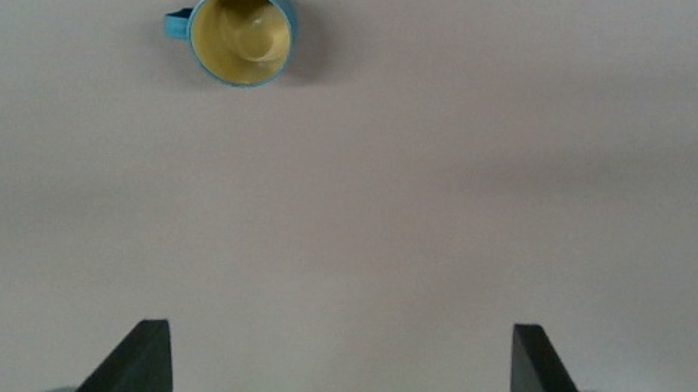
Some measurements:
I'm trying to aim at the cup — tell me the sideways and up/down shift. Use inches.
I'd say 4.9 inches left and 4.0 inches up.
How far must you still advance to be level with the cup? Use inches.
Approx. 16.1 inches.
